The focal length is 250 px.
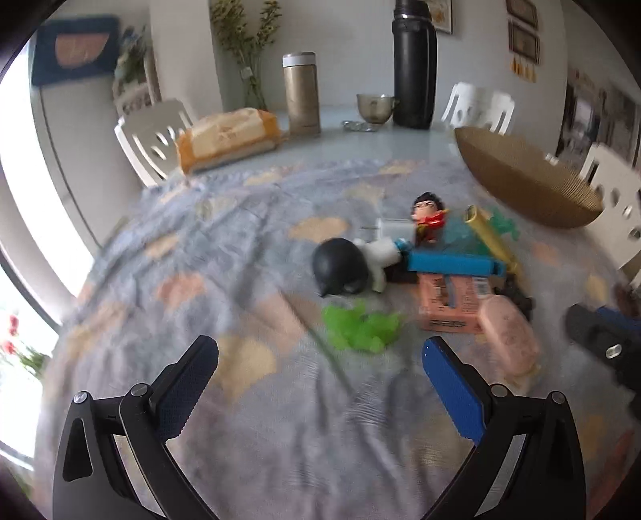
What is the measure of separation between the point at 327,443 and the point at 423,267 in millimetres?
124

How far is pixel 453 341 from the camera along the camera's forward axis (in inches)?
5.53

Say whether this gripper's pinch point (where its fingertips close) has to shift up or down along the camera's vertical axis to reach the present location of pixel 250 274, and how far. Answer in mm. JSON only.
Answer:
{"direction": "up", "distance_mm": 30}

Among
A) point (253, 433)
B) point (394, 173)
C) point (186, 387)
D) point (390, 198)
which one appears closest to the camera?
point (186, 387)

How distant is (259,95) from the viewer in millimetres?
758

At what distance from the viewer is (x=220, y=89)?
2.109 feet

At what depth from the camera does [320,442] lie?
0.346 ft

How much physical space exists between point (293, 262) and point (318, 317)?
0.191ft

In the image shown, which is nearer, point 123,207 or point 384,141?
point 384,141

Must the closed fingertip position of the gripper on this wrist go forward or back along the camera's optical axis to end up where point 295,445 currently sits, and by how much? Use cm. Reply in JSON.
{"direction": "back", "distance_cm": 2.6}

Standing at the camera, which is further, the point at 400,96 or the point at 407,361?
the point at 400,96

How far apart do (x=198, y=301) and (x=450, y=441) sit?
197 mm

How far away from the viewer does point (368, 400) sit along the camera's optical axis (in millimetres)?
121

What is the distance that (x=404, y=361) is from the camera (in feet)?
0.444

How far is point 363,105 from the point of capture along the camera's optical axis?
0.531 metres

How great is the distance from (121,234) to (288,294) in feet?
0.890

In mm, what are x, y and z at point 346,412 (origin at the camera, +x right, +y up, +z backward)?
(16, -79, -117)

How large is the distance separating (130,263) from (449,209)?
14.46 inches

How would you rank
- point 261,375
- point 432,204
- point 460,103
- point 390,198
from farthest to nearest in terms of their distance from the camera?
point 460,103
point 390,198
point 432,204
point 261,375

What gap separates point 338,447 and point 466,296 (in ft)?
0.403

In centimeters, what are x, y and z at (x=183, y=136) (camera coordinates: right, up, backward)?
(-25.3, 24.9, -36.8)

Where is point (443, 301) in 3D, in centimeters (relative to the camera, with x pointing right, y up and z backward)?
(8.1, -2.2, -14.3)

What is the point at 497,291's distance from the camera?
0.149 metres

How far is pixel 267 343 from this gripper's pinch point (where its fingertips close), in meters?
0.040

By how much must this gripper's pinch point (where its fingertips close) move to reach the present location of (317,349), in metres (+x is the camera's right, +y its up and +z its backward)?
(0.000, -0.015, -0.016)

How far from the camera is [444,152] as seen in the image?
40.4cm
